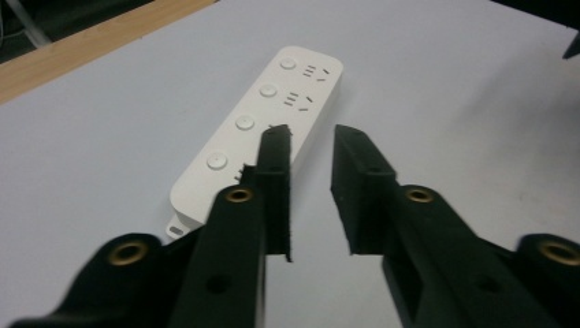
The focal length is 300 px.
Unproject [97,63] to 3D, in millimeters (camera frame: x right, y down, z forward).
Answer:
(-219, -115, 335)

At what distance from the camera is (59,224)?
8.89 inches

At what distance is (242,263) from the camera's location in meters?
0.056

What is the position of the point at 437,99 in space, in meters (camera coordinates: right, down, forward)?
(0.155, -0.069, 0.312)

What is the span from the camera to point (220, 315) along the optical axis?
0.152 feet

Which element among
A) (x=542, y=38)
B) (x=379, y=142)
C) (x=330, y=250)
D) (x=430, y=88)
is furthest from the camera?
(x=542, y=38)

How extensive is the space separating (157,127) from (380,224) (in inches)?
9.99

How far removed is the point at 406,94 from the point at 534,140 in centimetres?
12.5

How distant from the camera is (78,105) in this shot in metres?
0.297

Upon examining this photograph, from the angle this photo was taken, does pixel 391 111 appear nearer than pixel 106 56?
Yes

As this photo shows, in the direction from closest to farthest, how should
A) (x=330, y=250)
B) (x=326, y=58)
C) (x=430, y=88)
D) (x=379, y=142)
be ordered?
(x=330, y=250) → (x=379, y=142) → (x=326, y=58) → (x=430, y=88)

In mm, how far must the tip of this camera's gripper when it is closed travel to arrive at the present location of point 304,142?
134

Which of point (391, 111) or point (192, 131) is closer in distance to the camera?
point (192, 131)

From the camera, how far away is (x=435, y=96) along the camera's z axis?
31.4 centimetres

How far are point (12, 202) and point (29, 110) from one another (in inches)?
4.32

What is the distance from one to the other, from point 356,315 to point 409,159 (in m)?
0.141

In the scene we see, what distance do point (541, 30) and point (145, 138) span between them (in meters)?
0.501

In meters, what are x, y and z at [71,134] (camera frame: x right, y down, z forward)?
(-0.204, -0.028, 0.276)

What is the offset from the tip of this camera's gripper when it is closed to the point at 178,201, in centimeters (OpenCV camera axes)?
(-8.3, 3.1, 10.0)

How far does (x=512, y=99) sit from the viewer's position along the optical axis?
31.3 centimetres

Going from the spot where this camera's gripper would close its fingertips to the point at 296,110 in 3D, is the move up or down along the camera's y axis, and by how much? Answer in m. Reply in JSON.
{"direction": "up", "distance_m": 0.042}

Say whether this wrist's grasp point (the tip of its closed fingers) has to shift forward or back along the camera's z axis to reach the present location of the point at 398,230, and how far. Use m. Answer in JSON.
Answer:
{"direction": "back", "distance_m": 0.035}

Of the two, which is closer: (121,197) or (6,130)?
(121,197)

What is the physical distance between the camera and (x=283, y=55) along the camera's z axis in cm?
29.9

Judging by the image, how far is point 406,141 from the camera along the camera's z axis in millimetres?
279

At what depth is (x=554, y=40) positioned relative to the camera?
14.81 inches

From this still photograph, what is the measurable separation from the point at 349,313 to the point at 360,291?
0.016 metres
